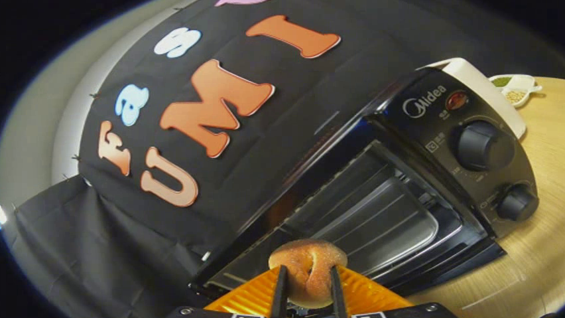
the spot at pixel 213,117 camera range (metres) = 0.78
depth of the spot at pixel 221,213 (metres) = 0.97
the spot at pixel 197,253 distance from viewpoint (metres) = 1.13
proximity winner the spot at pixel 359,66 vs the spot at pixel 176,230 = spot at pixel 359,66
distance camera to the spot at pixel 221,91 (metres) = 0.74
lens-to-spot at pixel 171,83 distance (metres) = 0.74
